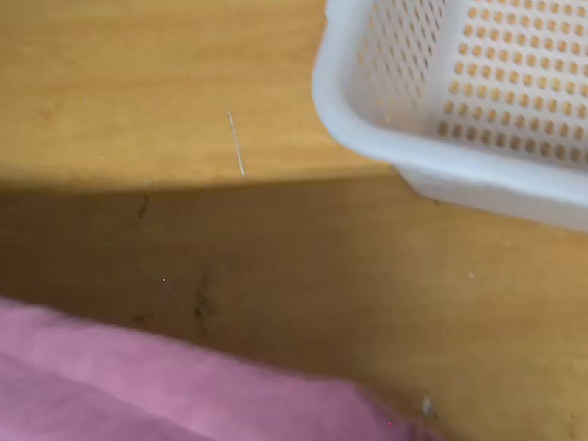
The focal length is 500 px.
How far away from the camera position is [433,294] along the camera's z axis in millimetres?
276

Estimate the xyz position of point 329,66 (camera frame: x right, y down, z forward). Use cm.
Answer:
(1.8, -6.4, 22.6)

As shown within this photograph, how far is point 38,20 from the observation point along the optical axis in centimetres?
43.5

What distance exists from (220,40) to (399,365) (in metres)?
0.257

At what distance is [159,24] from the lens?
0.410 m

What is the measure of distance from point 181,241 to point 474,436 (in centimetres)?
20.4

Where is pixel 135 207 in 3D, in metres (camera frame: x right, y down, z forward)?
(-0.095, -0.006, 0.346)

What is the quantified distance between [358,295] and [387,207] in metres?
0.056

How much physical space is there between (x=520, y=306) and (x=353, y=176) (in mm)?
129

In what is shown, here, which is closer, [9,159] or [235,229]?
[235,229]

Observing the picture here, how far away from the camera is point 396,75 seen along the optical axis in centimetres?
28.0

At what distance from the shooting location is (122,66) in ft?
1.312

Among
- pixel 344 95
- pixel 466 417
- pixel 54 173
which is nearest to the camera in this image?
pixel 344 95

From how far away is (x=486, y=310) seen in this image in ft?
0.870

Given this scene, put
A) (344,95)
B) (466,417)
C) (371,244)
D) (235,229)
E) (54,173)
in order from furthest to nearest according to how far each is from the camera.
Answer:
(54,173) → (235,229) → (371,244) → (466,417) → (344,95)

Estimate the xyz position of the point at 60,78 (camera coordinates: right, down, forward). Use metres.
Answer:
(-0.159, -0.093, 0.406)

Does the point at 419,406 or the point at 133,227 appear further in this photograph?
the point at 133,227

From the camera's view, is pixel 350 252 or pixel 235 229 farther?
pixel 235 229

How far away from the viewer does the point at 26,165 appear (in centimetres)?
37.9

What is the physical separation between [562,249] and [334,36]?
17.2cm

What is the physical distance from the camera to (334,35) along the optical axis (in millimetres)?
232

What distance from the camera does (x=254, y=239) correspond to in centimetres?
31.7

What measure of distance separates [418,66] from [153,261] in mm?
197
